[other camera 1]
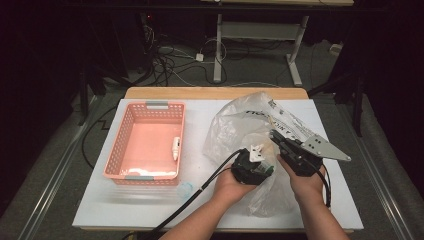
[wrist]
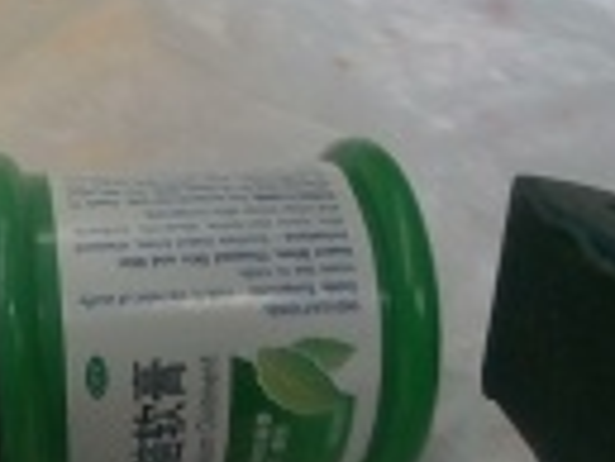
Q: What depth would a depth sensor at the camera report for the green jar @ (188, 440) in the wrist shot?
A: ~10.0 cm
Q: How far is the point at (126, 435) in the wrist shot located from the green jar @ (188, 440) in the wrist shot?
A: ~0.6 cm
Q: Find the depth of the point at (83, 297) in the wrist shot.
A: ~8.6 cm
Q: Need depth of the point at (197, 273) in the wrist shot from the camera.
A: ~9.2 cm
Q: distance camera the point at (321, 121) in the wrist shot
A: ~16.2 cm
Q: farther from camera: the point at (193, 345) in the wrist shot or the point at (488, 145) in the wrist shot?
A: the point at (488, 145) in the wrist shot
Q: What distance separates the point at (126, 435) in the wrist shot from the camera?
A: ~9.8 cm
